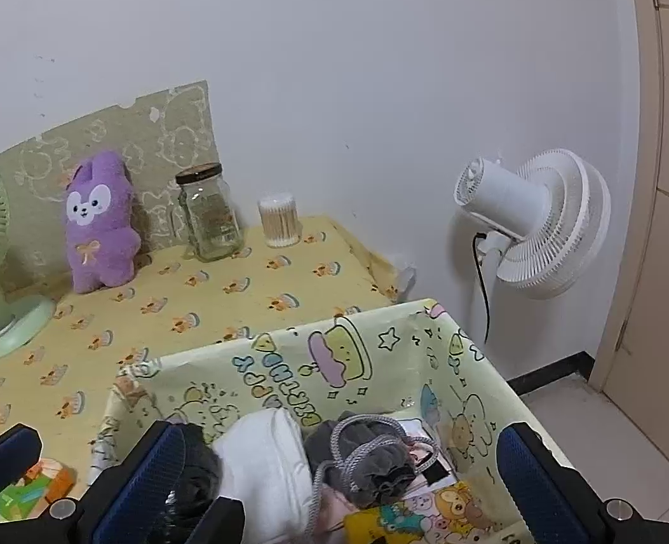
- Please determine how far apart the spot at (584, 418) and the spot at (293, 154) are. [inches]
- about 46.4 inches
- What distance is the spot at (417, 372) from the camera at in inches?
- about 9.6 inches
- Tell me how far it is between the spot at (582, 430) and the spot at (331, 117). [inches]
- about 45.6 inches
- How far is the spot at (309, 109) from where the picture was taken in inches?
- about 25.4 inches
- Estimate the distance from the camera to the spot at (293, 154). [inches]
- about 26.4 inches
